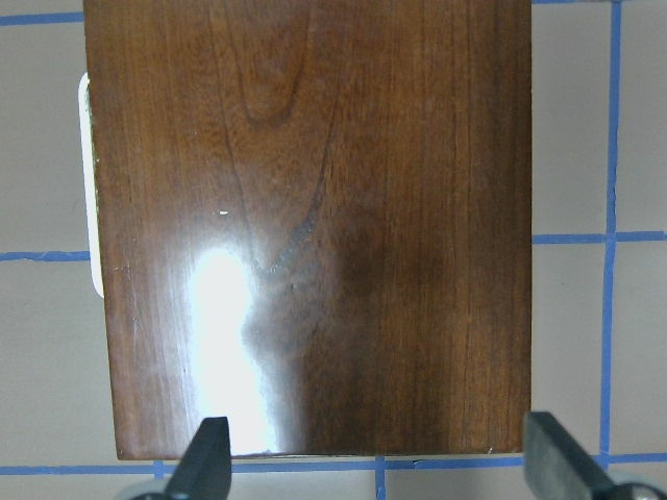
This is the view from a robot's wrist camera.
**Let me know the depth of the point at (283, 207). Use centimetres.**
28.6cm

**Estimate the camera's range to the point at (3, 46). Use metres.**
0.490m

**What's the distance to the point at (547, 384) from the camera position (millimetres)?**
512mm

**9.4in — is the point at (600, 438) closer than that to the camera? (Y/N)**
N

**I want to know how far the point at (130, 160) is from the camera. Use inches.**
11.2in

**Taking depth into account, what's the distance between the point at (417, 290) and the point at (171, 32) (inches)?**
8.2in

